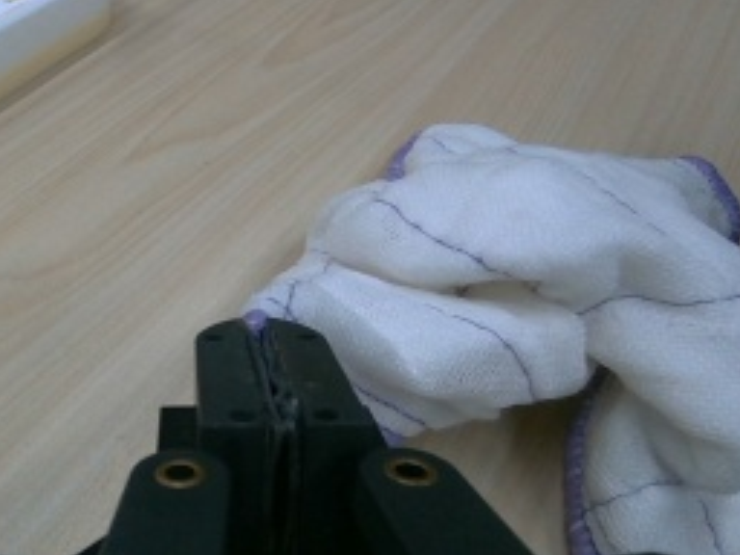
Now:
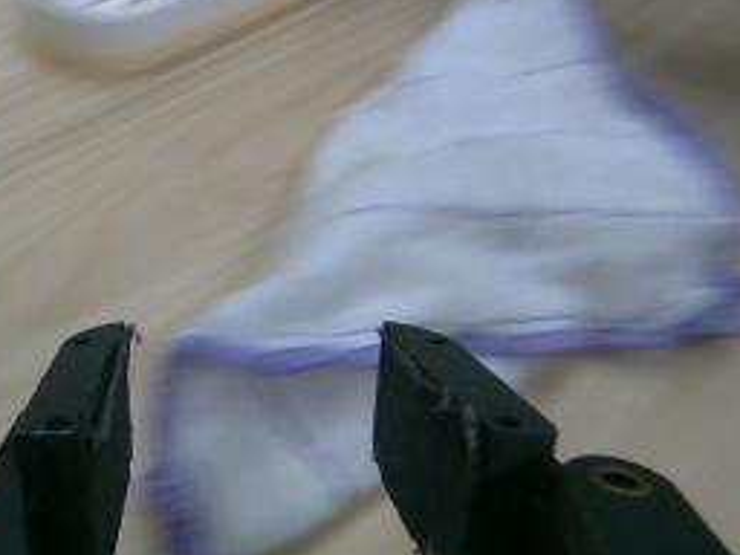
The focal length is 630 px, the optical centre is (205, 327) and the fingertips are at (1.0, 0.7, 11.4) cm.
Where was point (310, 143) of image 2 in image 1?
[101, 213]
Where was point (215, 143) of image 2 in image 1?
out of view
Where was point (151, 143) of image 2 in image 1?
out of view
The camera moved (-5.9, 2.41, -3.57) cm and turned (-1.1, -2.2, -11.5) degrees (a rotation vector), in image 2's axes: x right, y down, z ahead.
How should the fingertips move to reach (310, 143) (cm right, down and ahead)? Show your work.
Match in image 1: (101, 213)
Lens distortion: small
Corrected for the turn = (101, 213) rotated by (1.1, 2.2, 11.5) degrees = (151, 185)
Shift in x = 151 − 310 = -159 px
Pixels from centre = 151 − 205 = -54 px
Depth = (focal length × move right − pixels from centre × move ahead) / shift = (630 × (-5.9) − (-54) × (-3.57)) / (-159) = (-3717 − 192.78) / (-159) = -3909.78 / (-159) = 24.6 cm
Right of the camera = (x − centre x) × depth / focal length = (310 − 205) × 24.6 / 630 = 4.1 cm
Down from the camera = (y − centre y) × depth / focal length = (143 − 327) × 24.6 / 630 = -7.2 cm
From the fingertips = (right, down, depth) − fingertips = (4.1, -7.2, 24.6) − (1.0, 0.7, 11.4) = (3.1, -7.9, 13.2) cm
Would the fingertips close on that exact spot? no
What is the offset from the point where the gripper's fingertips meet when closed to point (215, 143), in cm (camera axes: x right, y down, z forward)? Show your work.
Match in image 1: out of view, so can't triangulate
Estimated depth ≈ 23.3 cm
Right of the camera = (x − centre x) × depth / focal length = (215 − 205) × 23.3 / 630 = 0.4 cm
Down from the camera = (y − centre y) × depth / focal length = (143 − 327) × 23.3 / 630 = -6.8 cm
From the fingertips = (right, down, depth) − fingertips = (0.4, -6.8, 23.3) − (1.0, 0.7, 11.4) = (-0.6, -7.5, 11.9) cm
Would the fingertips close on that exact spot? no
